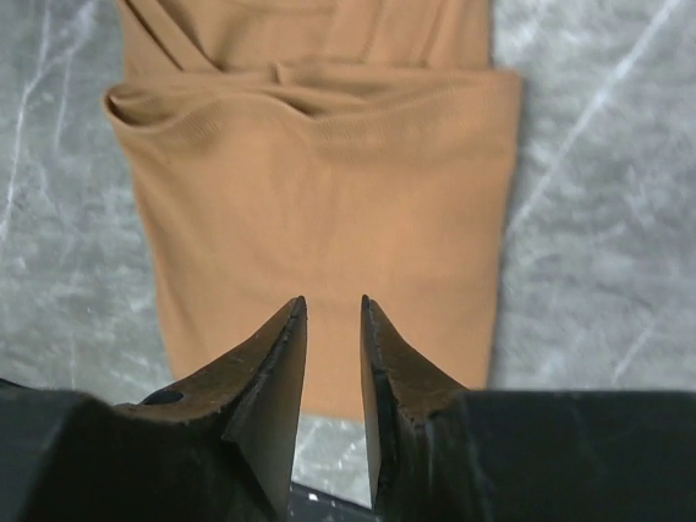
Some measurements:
Prompt: how far away is the spot at pixel <74, 103> from the camera in this shot
A rough figure will do. Answer in a sentence.
Response: The depth of the spot at pixel <74, 103> is 280 mm.

Prompt: Distance of the spot at pixel <529, 238> from the lens? A rough figure will do. Answer in a sentence.
Response: By my estimate, the spot at pixel <529, 238> is 221 mm from the camera.

Prompt: Compute the norm of the vector from the spot at pixel <74, 103> to the spot at pixel <542, 495>. A rough figure will do. Answer in a sentence.
Response: A string stretched from the spot at pixel <74, 103> to the spot at pixel <542, 495> would measure 324 mm.

Prompt: Tell me the distance from the viewpoint to the spot at pixel <266, 262>. A rough figure will do. Answer in a sentence.
Response: Along the camera's viewing axis, the spot at pixel <266, 262> is 267 mm out.

Prompt: How much more distant from the viewpoint is the spot at pixel <44, 159> than the spot at pixel <42, 455>? A rough figure will do. Answer in a sentence.
Response: From the camera, the spot at pixel <44, 159> is more distant than the spot at pixel <42, 455> by 267 mm.

